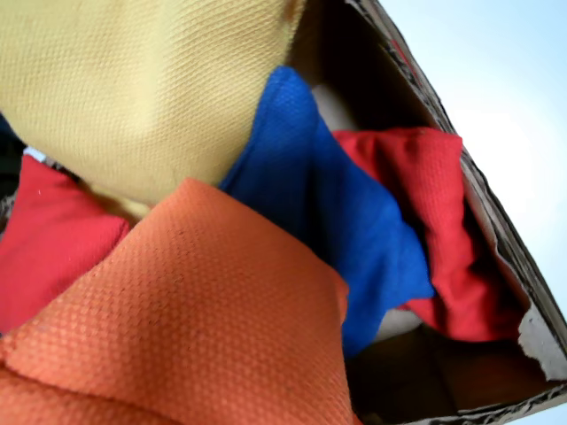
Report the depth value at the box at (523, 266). The depth is 8.2 cm.
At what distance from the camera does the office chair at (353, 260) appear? No office chair in view, so I can't say.
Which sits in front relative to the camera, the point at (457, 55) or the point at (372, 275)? That would be the point at (372, 275).
